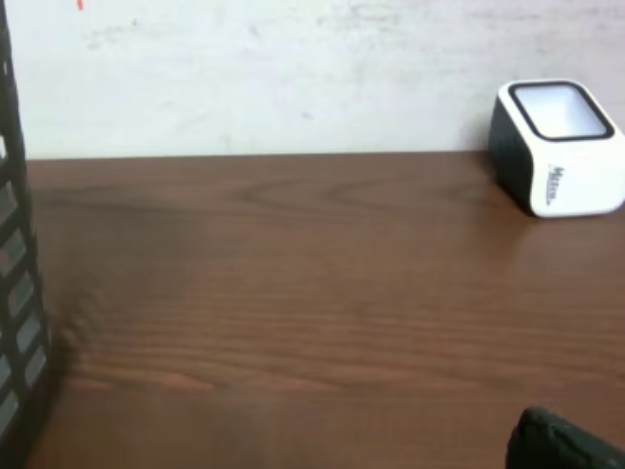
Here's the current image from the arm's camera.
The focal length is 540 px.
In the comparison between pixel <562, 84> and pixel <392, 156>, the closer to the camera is pixel <562, 84>.
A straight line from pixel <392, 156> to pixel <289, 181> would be 0.130 m long.
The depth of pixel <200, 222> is 0.481 m.
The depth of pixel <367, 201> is 0.522 m.
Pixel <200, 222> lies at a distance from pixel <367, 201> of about 0.158 m.
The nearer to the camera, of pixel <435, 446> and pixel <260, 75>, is pixel <435, 446>.
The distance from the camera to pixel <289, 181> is 0.559 m.
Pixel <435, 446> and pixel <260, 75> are 0.414 m apart.
